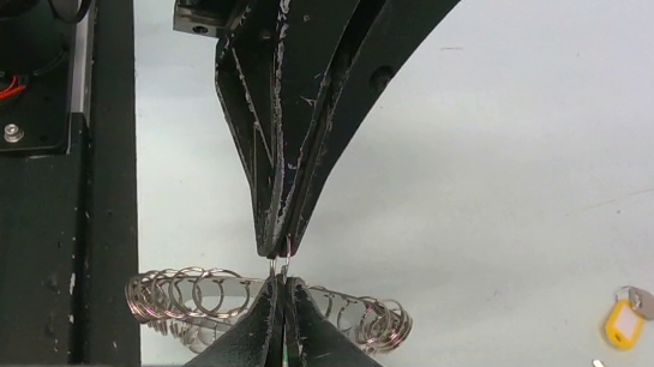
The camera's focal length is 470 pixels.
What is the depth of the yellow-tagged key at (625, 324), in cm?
32.8
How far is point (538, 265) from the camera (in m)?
0.36
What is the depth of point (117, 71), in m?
0.41
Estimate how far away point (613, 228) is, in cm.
38.9
